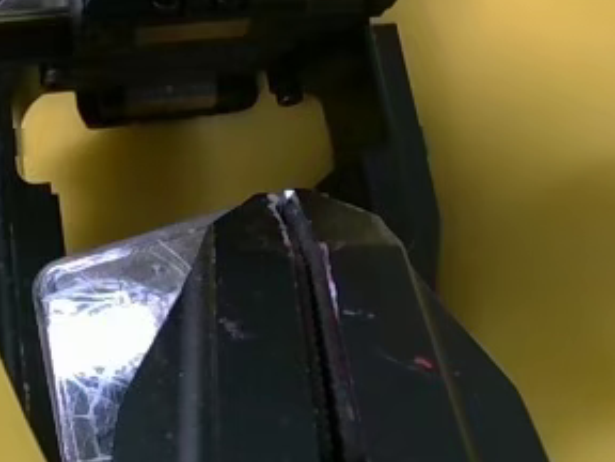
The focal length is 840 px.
From the viewpoint of this photo, the point at x=552, y=193 is 161 millimeters away.
From the viewpoint of this photo, the point at x=406, y=152 is 141 millimeters away.
From the viewpoint of this photo, the point at x=33, y=236 is 127 millimeters away.
From the viewpoint of this photo, the point at x=242, y=108 is 171 millimeters away.
From the viewpoint of this photo, the point at x=443, y=371 is 69 millimeters away.
